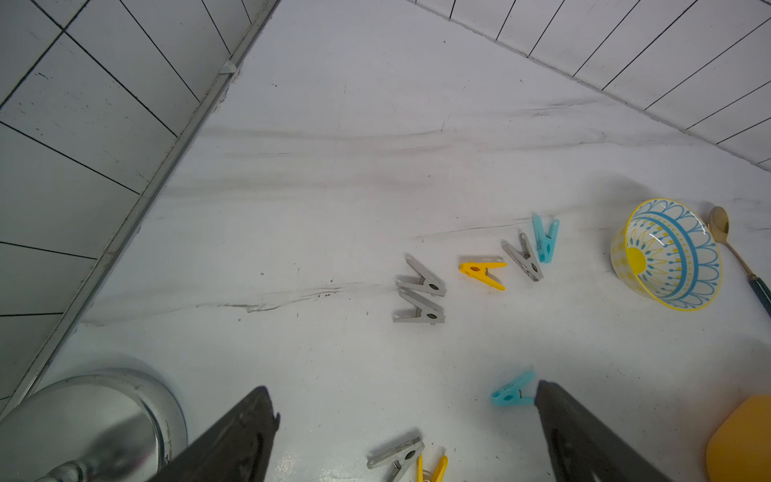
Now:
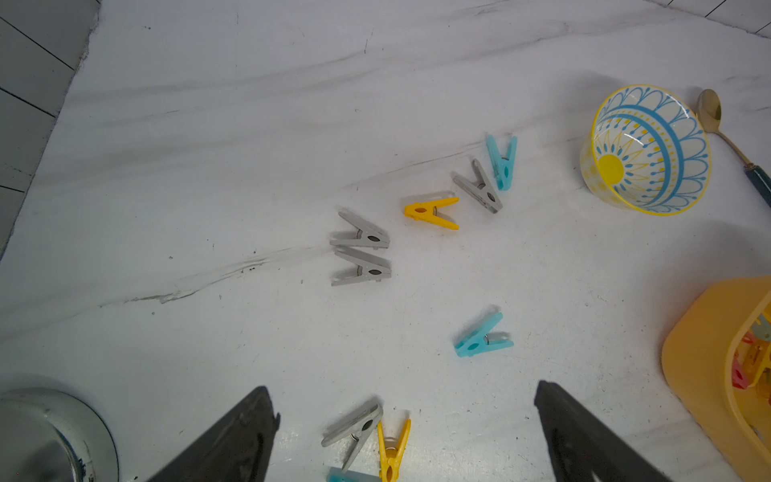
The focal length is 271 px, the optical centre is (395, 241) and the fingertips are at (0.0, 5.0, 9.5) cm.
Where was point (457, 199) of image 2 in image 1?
[504, 264]
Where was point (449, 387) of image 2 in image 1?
[482, 431]
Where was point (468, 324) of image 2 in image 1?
[504, 376]
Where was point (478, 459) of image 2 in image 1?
out of view
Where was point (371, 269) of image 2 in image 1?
[428, 313]
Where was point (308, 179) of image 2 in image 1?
[384, 227]
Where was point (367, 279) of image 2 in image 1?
[423, 321]
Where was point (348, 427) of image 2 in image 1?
[392, 454]
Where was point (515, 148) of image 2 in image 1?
[556, 229]
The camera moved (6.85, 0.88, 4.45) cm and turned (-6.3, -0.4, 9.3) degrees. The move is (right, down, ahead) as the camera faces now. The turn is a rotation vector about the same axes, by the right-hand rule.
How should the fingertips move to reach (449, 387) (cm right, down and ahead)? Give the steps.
Same point in image 1: (482, 431)
Lens distortion: small
With the camera's turn undone = (482, 431) rotated by (6.3, 0.4, -9.3) degrees = (504, 375)
Disparity in x = 504 − 449 = 55 px
Pixels from centre = 504 − 395 = 109 px
Depth = (focal length × move right − pixels from centre × move ahead) ÷ disparity = (271 × 6.85 − 109 × 4.45) ÷ 55 = (1856.35 − 485.05) ÷ 55 = 1371.3 ÷ 55 = 24.9 cm
Right of the camera ≈ 4.9 cm
Down from the camera ≈ 12.5 cm
From the fingertips = (right, down, depth) − fingertips = (4.9, 12.5, 24.9) − (0.0, 5.0, 9.5) = (4.9, 7.5, 15.4) cm
Is that point where the fingertips would close? no
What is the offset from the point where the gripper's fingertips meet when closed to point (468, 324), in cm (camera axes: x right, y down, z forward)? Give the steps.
Same point in image 1: (504, 376)
Lens distortion: small
With the camera's turn undone = (504, 376) rotated by (6.3, 0.4, -9.3) degrees = (519, 323)
Disparity in x = 519 − 468 = 51 px
Pixels from centre = 519 − 395 = 124 px
Depth = (focal length × move right − pixels from centre × move ahead) ÷ disparity = (271 × 6.85 − 124 × 4.45) ÷ 51 = (1856.35 − 551.8) ÷ 51 = 1304.55 ÷ 51 = 25.6 cm
Right of the camera ≈ 6.8 cm
Down from the camera ≈ 7.4 cm
From the fingertips = (right, down, depth) − fingertips = (6.8, 7.4, 25.6) − (0.0, 5.0, 9.5) = (6.8, 2.4, 16.1) cm
Is that point where the fingertips would close? no
